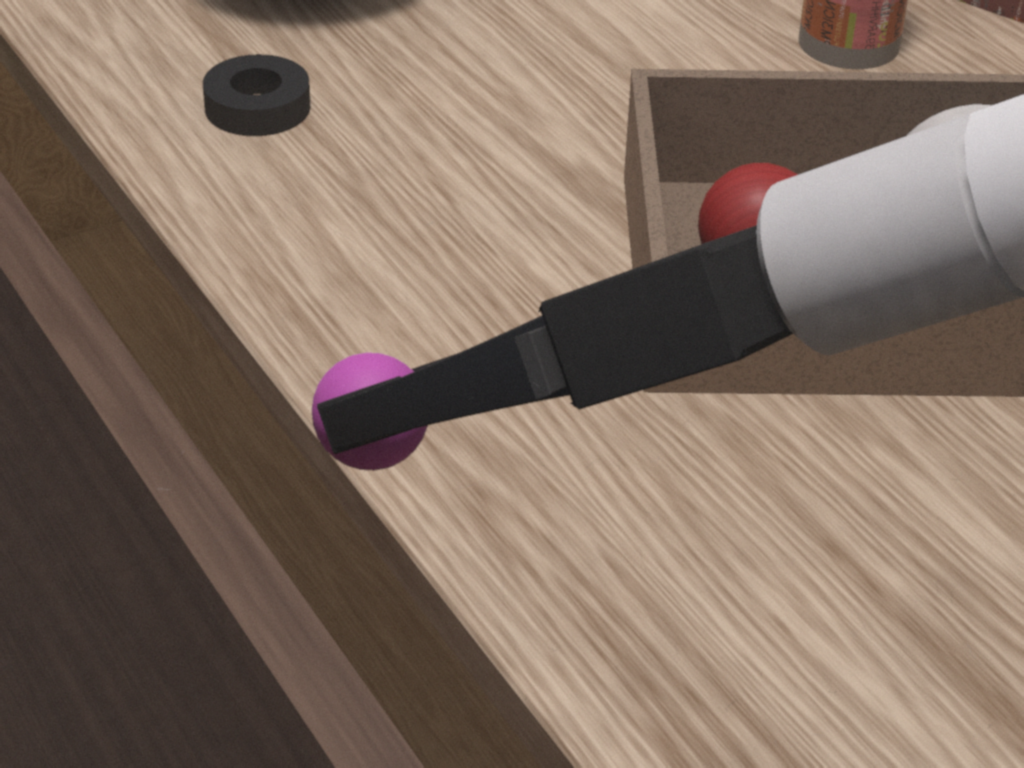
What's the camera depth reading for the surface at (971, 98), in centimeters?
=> 117.8cm
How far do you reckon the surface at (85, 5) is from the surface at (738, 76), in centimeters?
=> 46.4cm
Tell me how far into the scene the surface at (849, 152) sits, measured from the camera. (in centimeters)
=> 120.0cm
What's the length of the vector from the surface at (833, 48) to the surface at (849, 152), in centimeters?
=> 14.3cm
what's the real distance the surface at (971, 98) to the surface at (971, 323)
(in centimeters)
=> 19.5cm
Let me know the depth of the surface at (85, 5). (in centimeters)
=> 136.5cm
